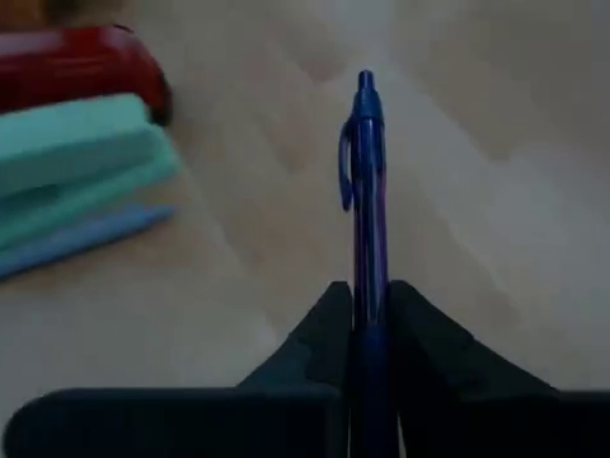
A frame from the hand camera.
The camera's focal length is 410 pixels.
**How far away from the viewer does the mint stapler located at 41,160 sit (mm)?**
Close to 185 mm.

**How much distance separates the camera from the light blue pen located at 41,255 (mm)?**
I'd say 201 mm.

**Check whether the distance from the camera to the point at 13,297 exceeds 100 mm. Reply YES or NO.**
YES.

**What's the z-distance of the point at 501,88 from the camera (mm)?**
219 mm from the camera.

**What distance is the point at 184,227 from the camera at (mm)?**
Roughly 204 mm.

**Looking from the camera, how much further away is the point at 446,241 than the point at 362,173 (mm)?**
It's 64 mm farther away.

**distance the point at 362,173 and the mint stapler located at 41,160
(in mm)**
It comes to 149 mm.

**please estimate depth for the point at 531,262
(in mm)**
169 mm from the camera.

